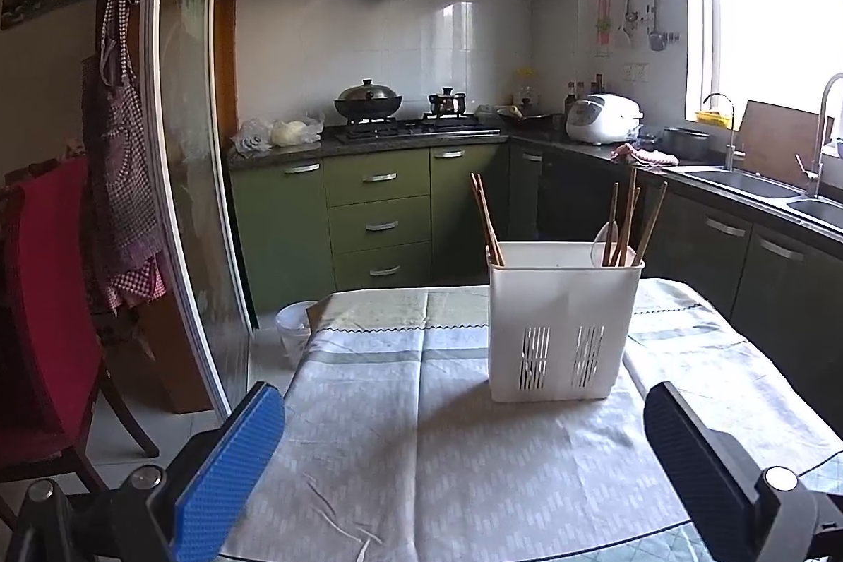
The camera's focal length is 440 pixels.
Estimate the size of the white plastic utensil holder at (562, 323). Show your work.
True span ≈ 16.6 cm
Edges: (564, 399), (566, 243)
Apparent span = √((566 - 564)² + (399 - 243)²) = 156 px
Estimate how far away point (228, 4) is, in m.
1.62
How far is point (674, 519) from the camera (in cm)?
29.1
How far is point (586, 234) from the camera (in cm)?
161.9
